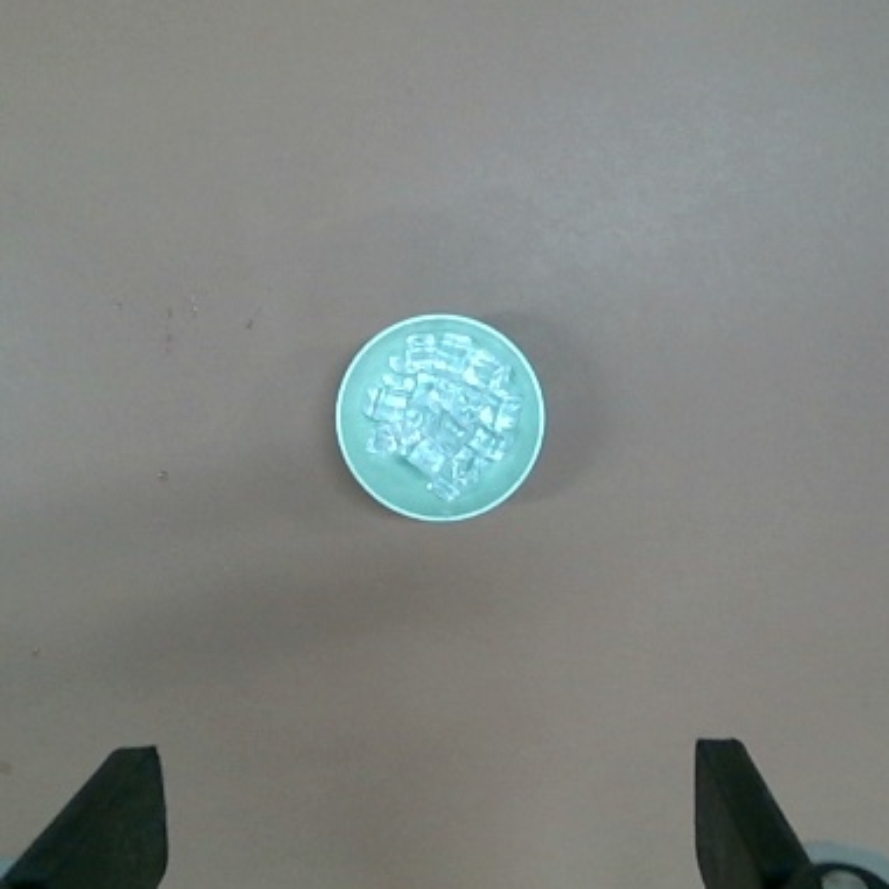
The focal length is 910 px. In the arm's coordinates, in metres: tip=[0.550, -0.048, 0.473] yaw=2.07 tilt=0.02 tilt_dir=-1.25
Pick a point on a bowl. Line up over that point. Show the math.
Bowl: at (442, 418)
Going straight down, the gripper lands at: (482, 445)
Offset right in the picture ≈ -0.027 m
Offset up in the picture ≈ 0.018 m
Picture right, in the arm's axes = (cos(yaw), sin(yaw)) = (cos(2.07), sin(2.07)) = (-0.479, 0.878)
Picture up, in the arm's axes = (-sin(yaw), cos(yaw)) = (-0.878, -0.479)
Move = offset right × picture right + offset up × picture up = -0.027 × (-0.479, 0.878) + 0.018 × (-0.878, -0.479) = (-0.003, -0.032) m
Target = tip + move = (0.550, -0.048) + (-0.003, -0.032) = (0.547, -0.080) m
Length of the move = √((-0.003)² + (-0.032)²) = 0.032 m
Already lined up (within 0.02 m)? 0.032 ≥ 0.02, so no
